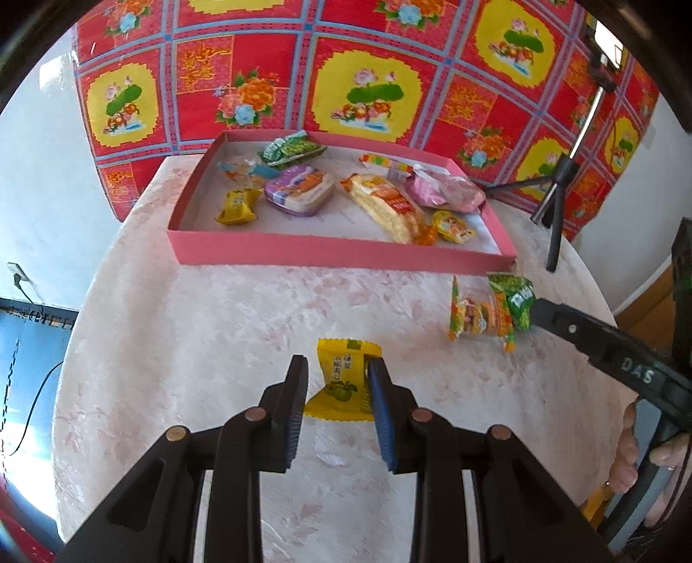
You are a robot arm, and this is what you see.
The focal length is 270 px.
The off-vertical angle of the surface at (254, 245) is 2 degrees.
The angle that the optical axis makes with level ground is 51 degrees.
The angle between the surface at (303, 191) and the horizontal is 4 degrees.
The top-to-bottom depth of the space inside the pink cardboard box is 3.1 cm.
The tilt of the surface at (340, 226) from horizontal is 1 degree.
